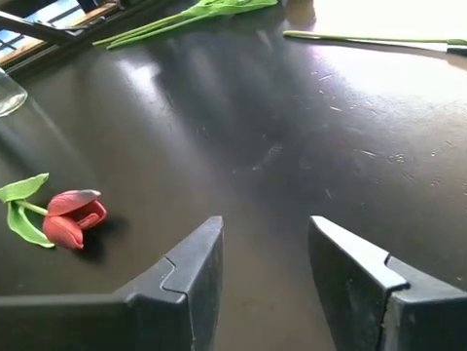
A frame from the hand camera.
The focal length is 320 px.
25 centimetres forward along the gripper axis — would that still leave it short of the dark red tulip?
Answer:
no
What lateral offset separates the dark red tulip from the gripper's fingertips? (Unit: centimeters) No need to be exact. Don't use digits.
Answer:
left by fourteen centimetres
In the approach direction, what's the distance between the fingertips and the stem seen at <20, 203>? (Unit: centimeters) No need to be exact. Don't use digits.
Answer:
seventeen centimetres
